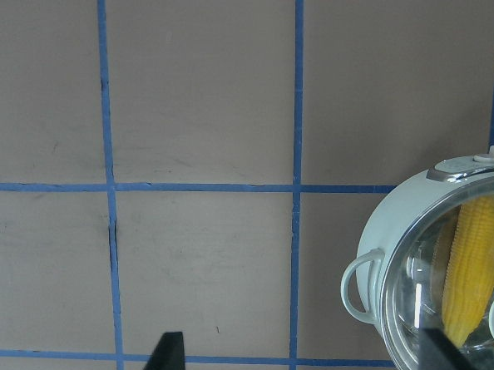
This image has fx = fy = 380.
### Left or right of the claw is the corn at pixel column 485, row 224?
Right.

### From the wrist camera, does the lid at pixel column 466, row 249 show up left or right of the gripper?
Right.

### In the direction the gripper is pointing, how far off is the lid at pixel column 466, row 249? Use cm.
24.5cm.

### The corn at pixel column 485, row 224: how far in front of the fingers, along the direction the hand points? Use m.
0.236m.

